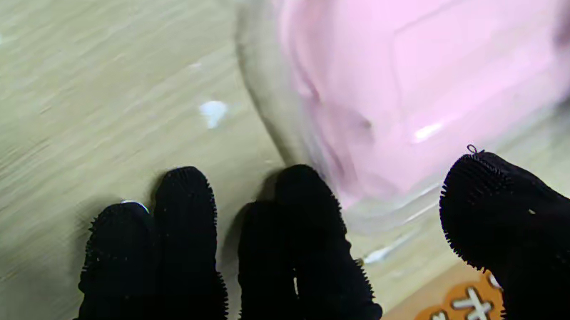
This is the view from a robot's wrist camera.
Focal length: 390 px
measured depth of pixel <112, 266> (centimeters)	10.1
depth of pixel <36, 237> (centimeters)	12.2
depth at pixel <317, 260> (centimeters)	11.2
distance camera to pixel <568, 264> (centimeters)	5.8
